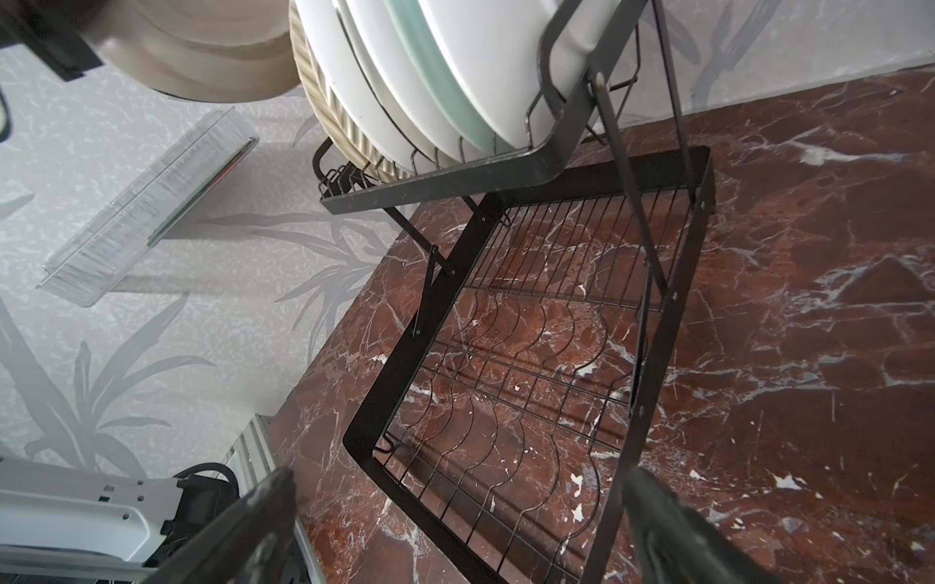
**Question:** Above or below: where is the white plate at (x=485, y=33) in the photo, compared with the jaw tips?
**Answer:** In the photo, the white plate at (x=485, y=33) is above the jaw tips.

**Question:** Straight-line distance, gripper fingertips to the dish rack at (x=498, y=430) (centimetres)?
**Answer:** It measures 28.6 centimetres.

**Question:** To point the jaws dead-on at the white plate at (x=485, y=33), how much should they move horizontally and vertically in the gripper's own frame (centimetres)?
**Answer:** The gripper should go 1.0 centimetres right and 11.7 centimetres up.

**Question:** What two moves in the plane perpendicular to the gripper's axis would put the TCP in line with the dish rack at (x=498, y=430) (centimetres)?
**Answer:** The in-plane displacement from the gripper axis to the dish rack at (x=498, y=430) amounts to 4.4 centimetres right and 20.0 centimetres down.

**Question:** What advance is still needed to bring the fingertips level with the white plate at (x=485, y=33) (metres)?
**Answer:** Around 0.102 metres to go.

